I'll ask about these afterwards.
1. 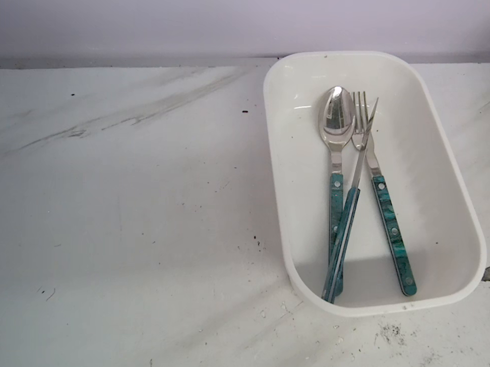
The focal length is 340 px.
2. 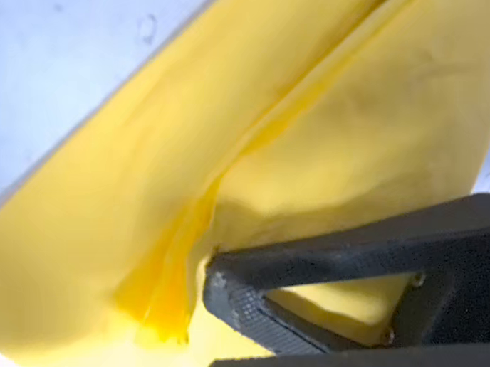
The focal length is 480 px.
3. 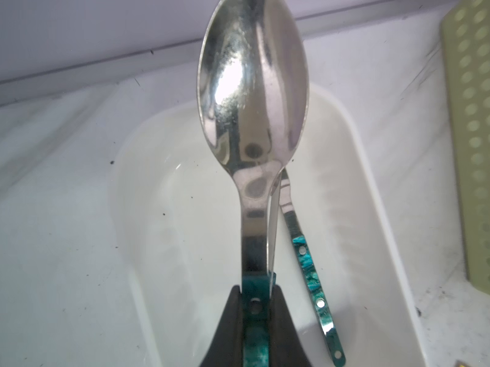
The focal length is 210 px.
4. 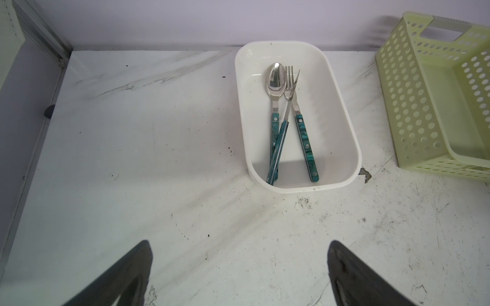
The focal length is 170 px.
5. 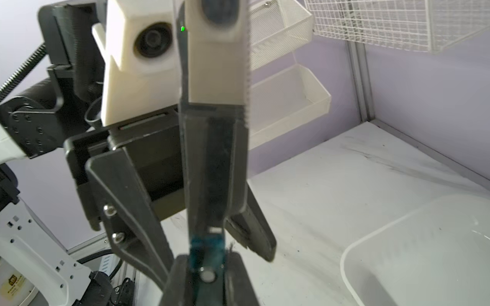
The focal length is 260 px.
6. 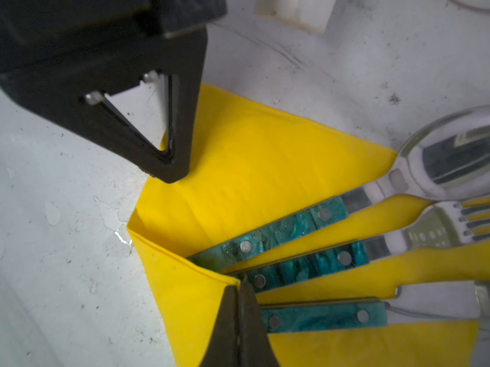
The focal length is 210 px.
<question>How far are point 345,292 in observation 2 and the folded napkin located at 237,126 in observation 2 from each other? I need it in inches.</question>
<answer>2 inches.</answer>
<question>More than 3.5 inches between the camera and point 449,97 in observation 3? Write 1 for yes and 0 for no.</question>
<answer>1</answer>
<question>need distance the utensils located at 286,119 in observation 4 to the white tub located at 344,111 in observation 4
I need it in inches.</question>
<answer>4 inches.</answer>
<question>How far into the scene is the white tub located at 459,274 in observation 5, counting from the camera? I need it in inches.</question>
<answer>18 inches.</answer>
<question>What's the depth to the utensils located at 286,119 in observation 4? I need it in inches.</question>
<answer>12 inches.</answer>
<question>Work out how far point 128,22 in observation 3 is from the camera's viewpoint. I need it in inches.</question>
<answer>7 inches.</answer>
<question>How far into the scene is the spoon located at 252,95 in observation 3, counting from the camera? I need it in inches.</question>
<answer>3 inches.</answer>
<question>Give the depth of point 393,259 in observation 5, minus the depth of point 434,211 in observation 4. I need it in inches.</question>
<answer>7 inches.</answer>
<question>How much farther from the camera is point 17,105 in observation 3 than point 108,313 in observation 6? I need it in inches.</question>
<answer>3 inches.</answer>
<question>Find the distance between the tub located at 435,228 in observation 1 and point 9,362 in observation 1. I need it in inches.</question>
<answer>15 inches.</answer>
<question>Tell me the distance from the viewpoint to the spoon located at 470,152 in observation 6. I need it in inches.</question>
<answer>4 inches.</answer>
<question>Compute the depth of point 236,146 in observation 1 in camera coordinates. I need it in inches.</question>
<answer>15 inches.</answer>
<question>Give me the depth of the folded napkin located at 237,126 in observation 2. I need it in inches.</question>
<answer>4 inches.</answer>
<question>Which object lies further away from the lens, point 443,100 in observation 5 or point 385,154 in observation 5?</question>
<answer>Point 385,154 in observation 5.</answer>
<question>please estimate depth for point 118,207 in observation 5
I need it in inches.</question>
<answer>5 inches.</answer>
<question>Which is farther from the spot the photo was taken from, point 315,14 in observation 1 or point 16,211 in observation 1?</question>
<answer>Point 315,14 in observation 1.</answer>
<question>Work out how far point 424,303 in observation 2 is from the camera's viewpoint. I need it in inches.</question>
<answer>5 inches.</answer>
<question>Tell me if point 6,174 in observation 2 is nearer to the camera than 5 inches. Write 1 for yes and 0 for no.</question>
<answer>1</answer>
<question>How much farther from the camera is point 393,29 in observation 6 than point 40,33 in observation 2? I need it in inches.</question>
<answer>2 inches.</answer>
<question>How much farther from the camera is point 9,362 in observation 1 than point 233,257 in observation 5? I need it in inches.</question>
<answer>7 inches.</answer>
